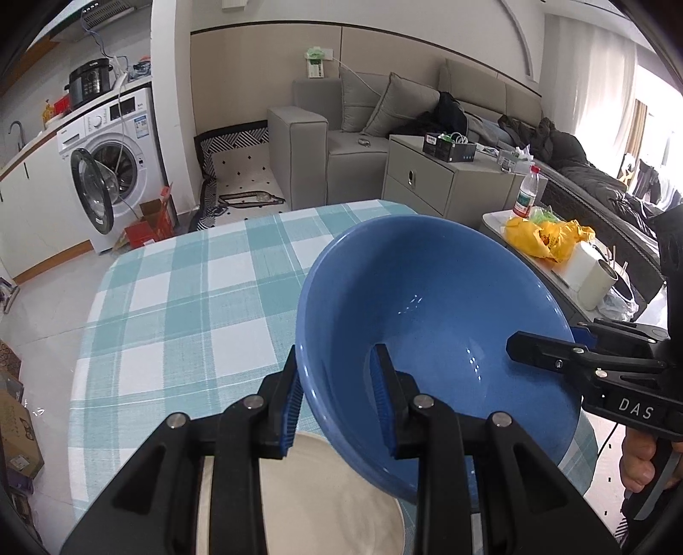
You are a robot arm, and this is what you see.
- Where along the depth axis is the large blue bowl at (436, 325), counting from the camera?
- 18.4 cm.
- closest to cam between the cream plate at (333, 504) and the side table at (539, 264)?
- Looks like the cream plate.
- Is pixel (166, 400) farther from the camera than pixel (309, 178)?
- nope
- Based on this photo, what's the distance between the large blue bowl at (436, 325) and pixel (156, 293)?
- 41.3 cm
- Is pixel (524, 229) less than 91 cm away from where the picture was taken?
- yep
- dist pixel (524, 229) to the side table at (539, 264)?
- Best guess: 12.1 cm.
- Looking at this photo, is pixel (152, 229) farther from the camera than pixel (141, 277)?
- yep
